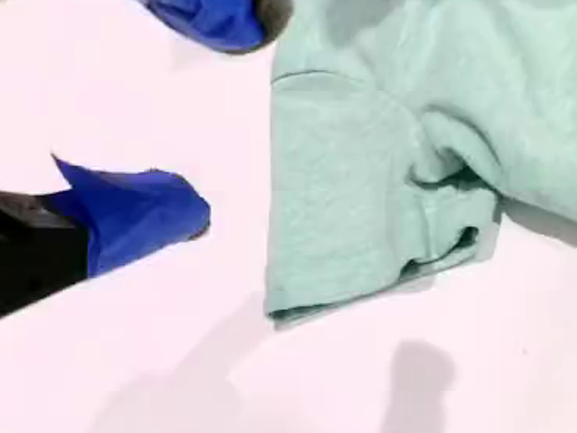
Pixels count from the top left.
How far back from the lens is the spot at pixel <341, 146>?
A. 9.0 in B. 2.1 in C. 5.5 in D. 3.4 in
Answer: C
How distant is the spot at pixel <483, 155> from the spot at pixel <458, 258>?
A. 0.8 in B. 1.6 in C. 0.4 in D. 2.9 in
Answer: A
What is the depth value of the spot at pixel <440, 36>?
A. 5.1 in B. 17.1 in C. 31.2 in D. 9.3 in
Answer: A
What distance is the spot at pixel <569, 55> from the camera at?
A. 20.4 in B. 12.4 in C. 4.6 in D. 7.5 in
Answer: C
